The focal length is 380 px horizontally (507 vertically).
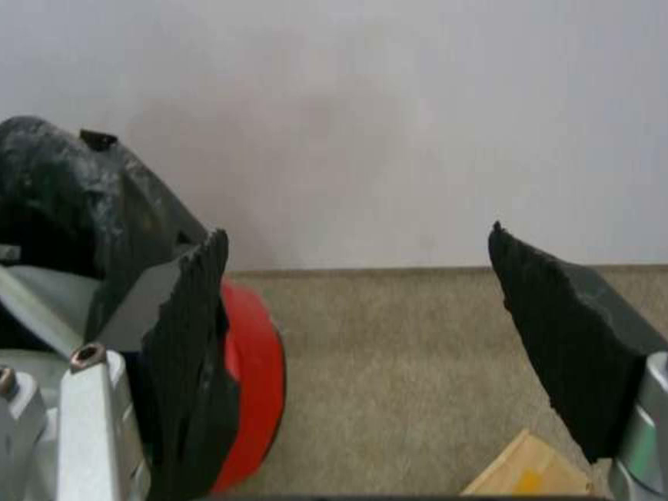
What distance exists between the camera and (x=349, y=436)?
0.528m

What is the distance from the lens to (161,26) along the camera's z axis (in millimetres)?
473

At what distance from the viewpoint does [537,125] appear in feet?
1.754

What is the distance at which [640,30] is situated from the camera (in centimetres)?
47.1

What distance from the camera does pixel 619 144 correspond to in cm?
54.8

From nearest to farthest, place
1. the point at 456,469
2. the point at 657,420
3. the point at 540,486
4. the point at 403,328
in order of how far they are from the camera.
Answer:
the point at 657,420 < the point at 540,486 < the point at 456,469 < the point at 403,328

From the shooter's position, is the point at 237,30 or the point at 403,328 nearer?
the point at 237,30

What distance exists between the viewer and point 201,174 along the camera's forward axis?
0.582 metres

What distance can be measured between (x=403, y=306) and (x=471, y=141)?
0.233 meters

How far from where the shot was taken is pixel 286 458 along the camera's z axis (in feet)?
1.693

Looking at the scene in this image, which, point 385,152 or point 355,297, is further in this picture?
point 355,297

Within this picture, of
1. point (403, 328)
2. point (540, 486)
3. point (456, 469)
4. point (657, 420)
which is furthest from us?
point (403, 328)

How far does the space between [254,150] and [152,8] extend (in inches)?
7.24

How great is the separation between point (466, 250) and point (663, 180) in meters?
0.298

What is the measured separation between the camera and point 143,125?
54.3 cm

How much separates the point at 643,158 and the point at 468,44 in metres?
0.314

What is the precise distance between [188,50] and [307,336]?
0.364 meters

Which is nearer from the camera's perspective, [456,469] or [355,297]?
[456,469]

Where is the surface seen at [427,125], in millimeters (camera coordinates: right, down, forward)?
(132, -133, 535)

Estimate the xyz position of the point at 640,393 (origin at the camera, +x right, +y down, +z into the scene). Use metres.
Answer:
(0.062, 0.022, 0.076)

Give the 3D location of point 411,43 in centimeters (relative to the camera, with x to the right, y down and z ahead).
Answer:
(9.9, -19.8, 48.0)

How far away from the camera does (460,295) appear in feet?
2.179

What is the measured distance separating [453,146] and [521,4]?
15.4cm
